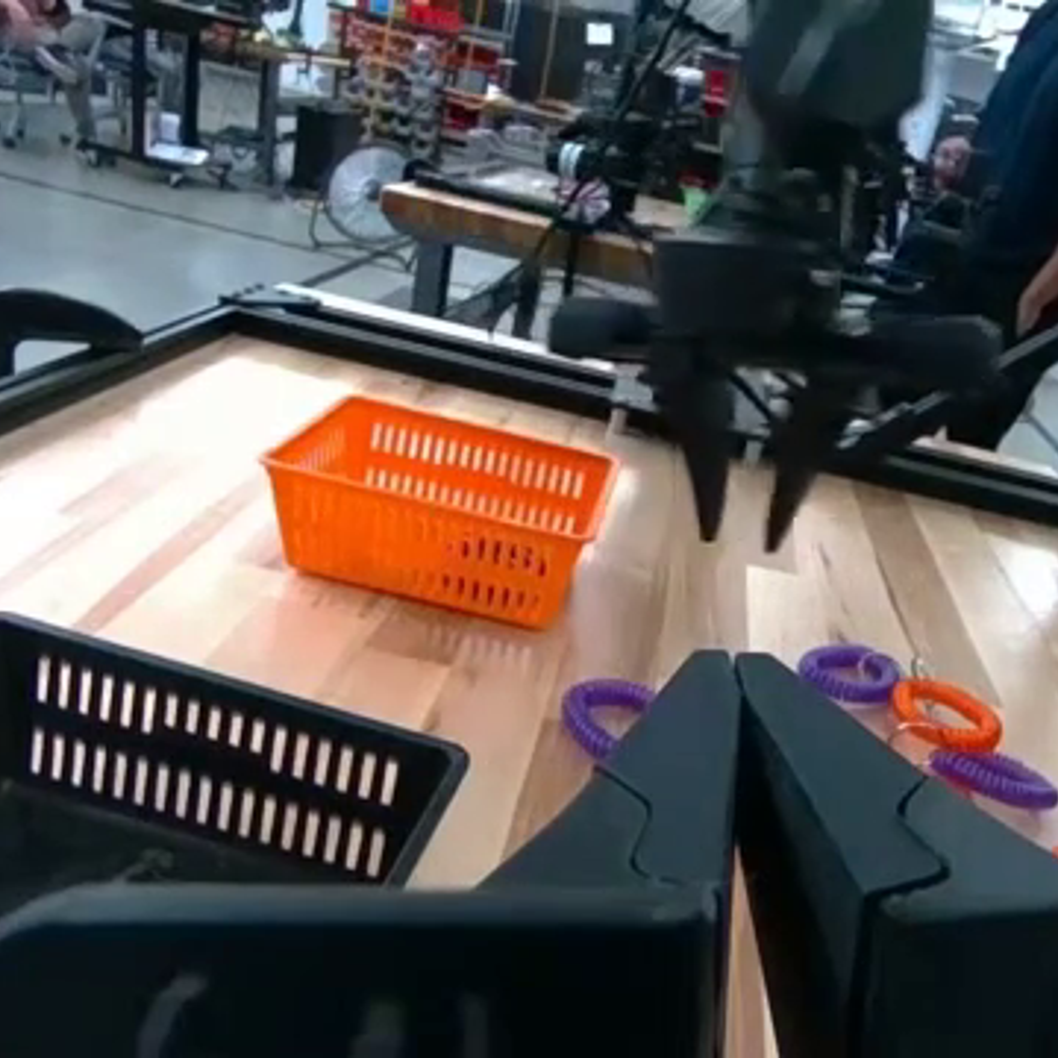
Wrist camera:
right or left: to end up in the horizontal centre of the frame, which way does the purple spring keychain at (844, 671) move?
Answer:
left
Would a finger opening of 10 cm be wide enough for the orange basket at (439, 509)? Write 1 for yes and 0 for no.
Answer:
0
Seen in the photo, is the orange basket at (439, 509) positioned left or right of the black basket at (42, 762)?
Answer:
right
